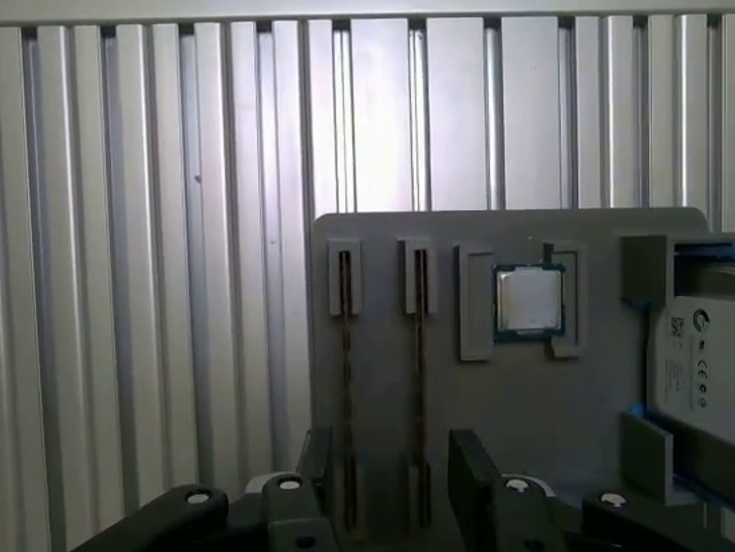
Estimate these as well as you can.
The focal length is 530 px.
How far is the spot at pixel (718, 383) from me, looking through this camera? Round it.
0.22 m

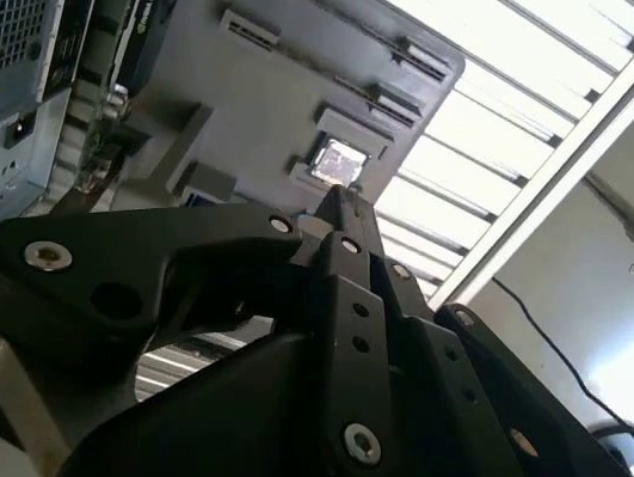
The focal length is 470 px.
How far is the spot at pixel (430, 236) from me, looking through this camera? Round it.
0.41 m

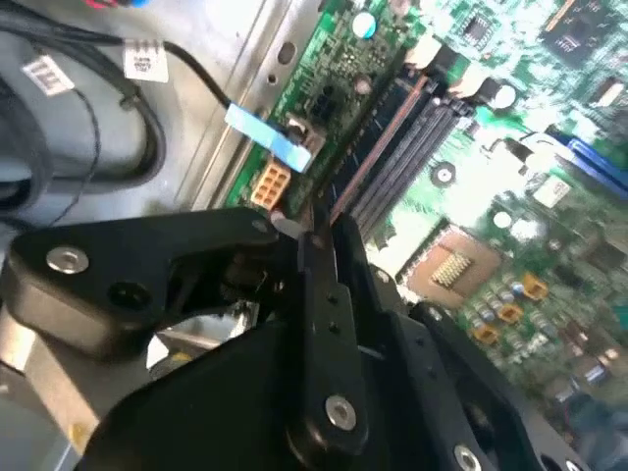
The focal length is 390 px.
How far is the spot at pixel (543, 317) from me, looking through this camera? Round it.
0.22 m

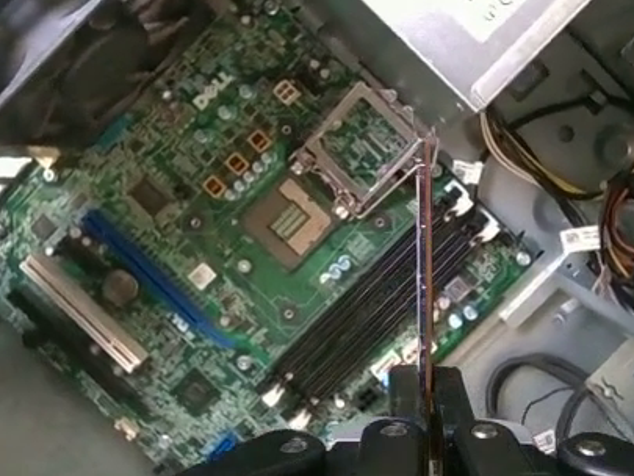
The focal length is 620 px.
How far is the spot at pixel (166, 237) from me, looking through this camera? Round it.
0.37 m

